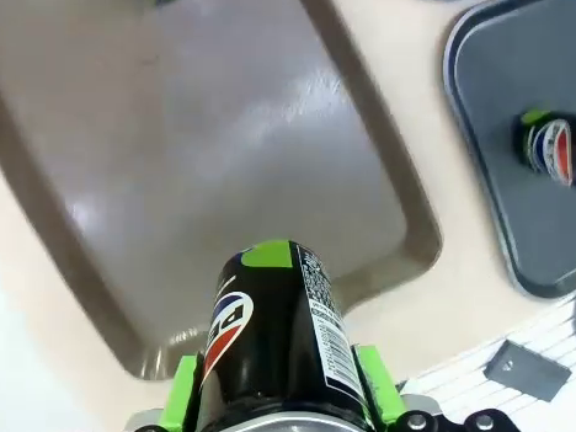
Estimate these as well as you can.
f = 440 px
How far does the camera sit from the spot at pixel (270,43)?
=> Approx. 30.6 centimetres
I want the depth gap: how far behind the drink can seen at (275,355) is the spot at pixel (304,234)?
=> Approx. 23.5 centimetres
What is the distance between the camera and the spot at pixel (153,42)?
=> Approx. 30.4 centimetres
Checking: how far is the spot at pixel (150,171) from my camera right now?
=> Approx. 33.2 centimetres
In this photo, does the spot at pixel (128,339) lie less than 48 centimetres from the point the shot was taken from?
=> Yes
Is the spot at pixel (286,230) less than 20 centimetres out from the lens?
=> No
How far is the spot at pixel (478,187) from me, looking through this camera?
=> Approx. 34.0 centimetres
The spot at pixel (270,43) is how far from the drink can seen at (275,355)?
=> Approx. 25.3 centimetres
